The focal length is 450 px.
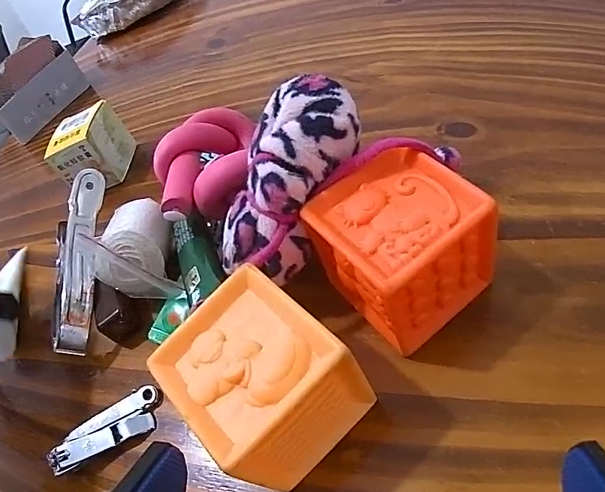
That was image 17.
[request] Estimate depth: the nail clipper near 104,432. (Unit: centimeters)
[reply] 19.0
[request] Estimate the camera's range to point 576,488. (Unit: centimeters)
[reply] 8.2
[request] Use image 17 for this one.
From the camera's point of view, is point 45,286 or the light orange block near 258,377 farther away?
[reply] point 45,286
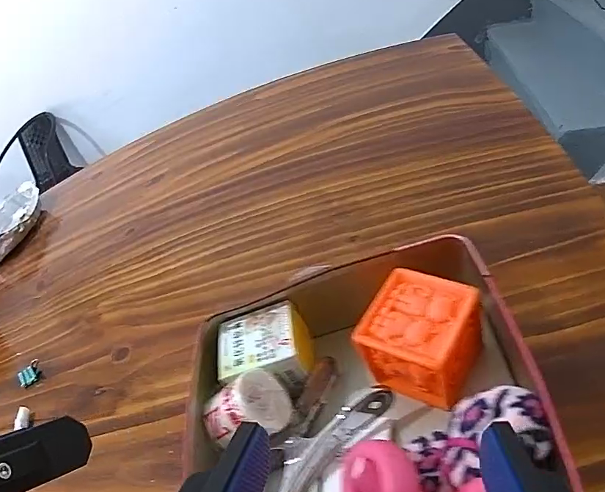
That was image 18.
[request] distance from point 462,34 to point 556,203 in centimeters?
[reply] 164.5
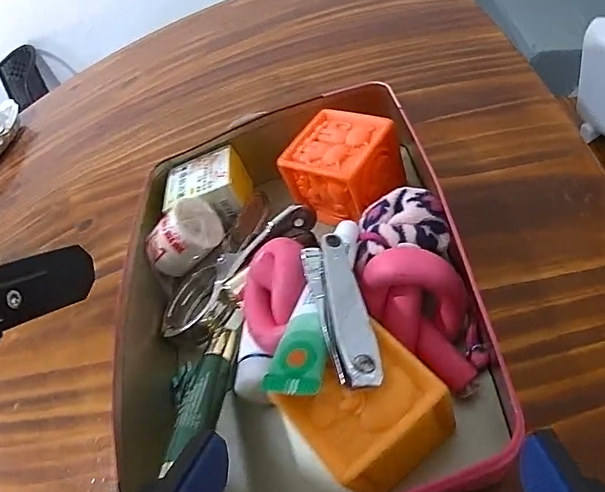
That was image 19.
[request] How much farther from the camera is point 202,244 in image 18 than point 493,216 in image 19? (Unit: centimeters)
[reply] 19.8
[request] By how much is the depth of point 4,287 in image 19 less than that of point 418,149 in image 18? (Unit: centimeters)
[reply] 33.3
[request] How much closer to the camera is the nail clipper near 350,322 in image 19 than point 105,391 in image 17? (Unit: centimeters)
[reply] 4.4
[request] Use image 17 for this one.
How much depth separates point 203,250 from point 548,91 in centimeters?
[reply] 3.7
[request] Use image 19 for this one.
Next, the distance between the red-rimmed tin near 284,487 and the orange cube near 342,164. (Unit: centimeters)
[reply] 17.5
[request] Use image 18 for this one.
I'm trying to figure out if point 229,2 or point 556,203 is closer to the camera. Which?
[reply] point 556,203
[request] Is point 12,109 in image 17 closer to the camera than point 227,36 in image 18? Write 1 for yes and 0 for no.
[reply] 1
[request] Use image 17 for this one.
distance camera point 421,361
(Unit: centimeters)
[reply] 17.2
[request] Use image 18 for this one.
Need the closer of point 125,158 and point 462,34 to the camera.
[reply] point 125,158
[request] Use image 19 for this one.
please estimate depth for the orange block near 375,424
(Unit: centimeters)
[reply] 15.3
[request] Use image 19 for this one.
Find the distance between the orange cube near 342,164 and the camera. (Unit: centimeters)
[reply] 25.0
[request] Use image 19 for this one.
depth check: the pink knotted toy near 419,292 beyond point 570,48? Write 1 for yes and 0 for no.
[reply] 0
